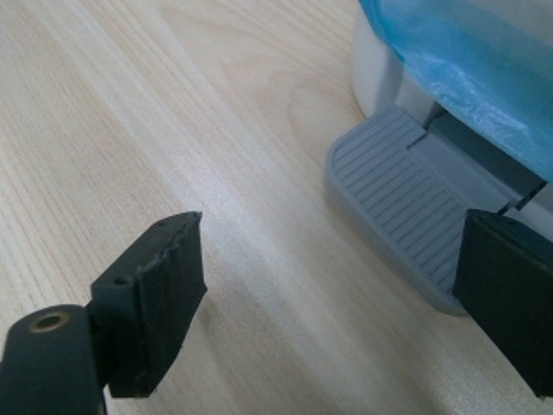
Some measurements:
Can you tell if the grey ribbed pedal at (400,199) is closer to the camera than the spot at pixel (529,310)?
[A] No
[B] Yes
A
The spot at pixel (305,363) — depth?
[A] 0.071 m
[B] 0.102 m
B
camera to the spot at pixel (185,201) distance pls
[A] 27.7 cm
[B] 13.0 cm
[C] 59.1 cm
B
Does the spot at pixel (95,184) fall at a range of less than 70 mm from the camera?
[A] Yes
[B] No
B
